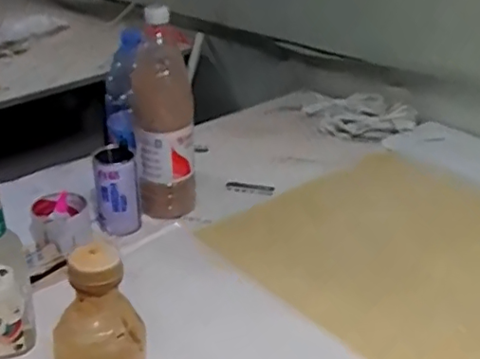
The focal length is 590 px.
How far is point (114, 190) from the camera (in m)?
0.838
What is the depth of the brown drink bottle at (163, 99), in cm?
85.0
